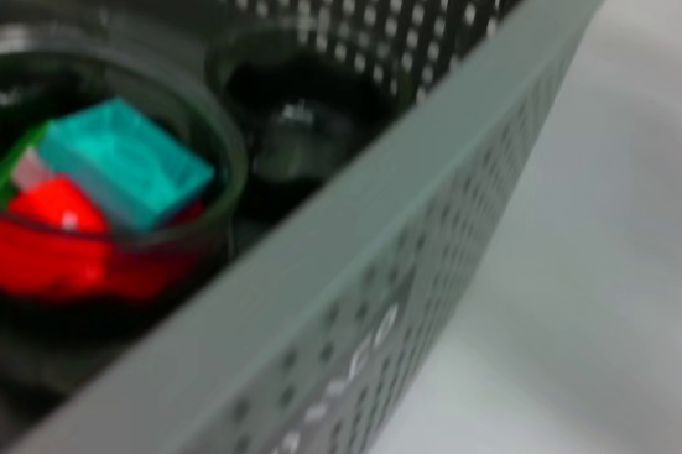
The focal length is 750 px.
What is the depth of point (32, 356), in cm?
18.4
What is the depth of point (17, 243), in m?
0.155
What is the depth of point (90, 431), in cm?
6.5
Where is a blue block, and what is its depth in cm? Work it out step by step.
Pixel: (130, 167)
Opposite edges: (64, 118), (182, 208)
Span in pixels = √((182 − 64)² + (208 − 118)²) = 148 px
Real span ≈ 3.6 cm
Distance from the camera = focal length × real span ÷ span in pixels = 750 × 3.6 ÷ 148 = 18.2 cm
